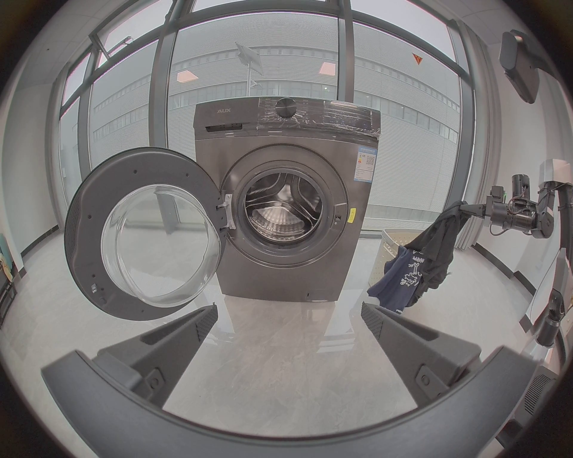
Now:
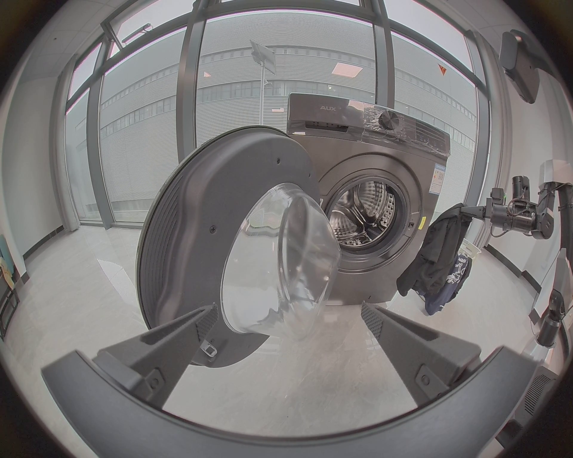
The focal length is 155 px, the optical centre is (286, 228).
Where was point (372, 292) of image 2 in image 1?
[310, 289]
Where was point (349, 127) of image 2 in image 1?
[243, 124]
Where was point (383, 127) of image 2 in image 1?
[279, 117]
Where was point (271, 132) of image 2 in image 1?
[132, 153]
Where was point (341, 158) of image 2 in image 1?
[241, 154]
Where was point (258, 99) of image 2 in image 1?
hidden
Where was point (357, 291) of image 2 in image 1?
[291, 287]
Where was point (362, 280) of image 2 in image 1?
[292, 275]
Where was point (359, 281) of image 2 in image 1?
[290, 277]
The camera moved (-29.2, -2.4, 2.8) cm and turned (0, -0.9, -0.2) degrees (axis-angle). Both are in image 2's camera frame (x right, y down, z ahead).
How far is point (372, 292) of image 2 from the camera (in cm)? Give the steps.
Match in image 1: (310, 289)
Lens distortion: too large to triangulate
Depth: about 64.7 cm
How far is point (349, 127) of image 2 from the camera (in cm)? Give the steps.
Match in image 1: (243, 124)
Lens distortion: too large to triangulate
Depth: about 36.4 cm
